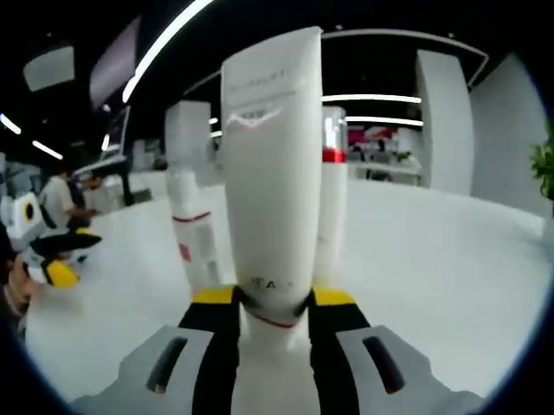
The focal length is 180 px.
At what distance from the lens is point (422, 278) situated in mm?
161

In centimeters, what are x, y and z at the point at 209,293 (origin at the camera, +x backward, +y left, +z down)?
(-8.8, 3.6, 4.8)

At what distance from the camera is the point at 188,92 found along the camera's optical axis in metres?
3.272

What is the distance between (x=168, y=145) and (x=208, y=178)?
4.834 feet

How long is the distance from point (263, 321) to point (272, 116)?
0.354 feet

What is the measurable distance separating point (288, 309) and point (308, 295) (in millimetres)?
14

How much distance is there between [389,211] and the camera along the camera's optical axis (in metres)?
0.392

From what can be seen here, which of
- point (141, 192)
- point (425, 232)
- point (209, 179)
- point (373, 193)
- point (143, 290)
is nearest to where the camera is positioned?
point (143, 290)

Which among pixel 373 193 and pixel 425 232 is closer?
pixel 425 232

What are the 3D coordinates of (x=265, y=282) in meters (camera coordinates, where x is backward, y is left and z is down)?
(-0.086, 0.005, 0.038)

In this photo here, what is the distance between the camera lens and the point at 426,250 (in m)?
0.219

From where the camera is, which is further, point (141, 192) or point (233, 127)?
point (141, 192)

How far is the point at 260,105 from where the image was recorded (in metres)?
0.066

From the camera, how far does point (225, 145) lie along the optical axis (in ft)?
0.258

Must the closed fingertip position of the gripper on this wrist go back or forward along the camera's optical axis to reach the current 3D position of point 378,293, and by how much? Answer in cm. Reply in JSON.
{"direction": "forward", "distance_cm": 2.8}

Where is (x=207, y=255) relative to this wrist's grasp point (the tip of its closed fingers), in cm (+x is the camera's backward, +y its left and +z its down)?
(-1.9, 6.9, -1.4)

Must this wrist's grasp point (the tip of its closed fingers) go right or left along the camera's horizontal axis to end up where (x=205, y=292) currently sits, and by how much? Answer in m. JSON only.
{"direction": "left", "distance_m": 0.050}

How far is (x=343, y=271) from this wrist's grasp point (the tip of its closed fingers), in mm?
99

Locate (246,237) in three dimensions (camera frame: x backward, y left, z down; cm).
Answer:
(-8.4, 1.3, 1.4)

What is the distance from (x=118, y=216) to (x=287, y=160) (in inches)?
23.11

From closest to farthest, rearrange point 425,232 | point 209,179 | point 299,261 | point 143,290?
point 299,261, point 143,290, point 425,232, point 209,179

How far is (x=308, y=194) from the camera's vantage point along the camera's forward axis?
7.5 cm

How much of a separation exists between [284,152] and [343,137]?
10.4 cm

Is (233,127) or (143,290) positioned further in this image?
(143,290)

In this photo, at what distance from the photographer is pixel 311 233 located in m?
0.082

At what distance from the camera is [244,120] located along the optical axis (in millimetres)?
70

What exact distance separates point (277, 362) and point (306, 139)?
15.2cm
